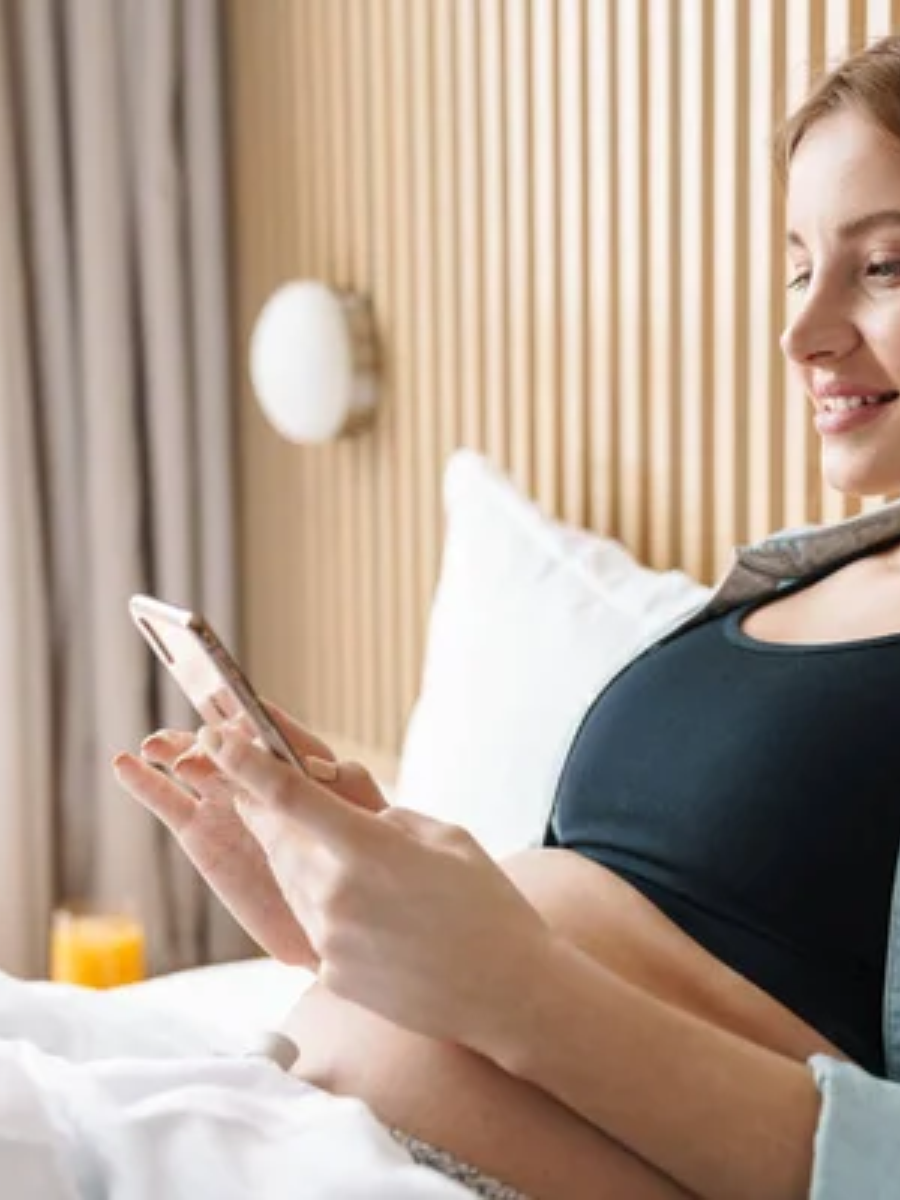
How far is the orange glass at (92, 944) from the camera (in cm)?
248.8
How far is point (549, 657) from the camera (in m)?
1.762
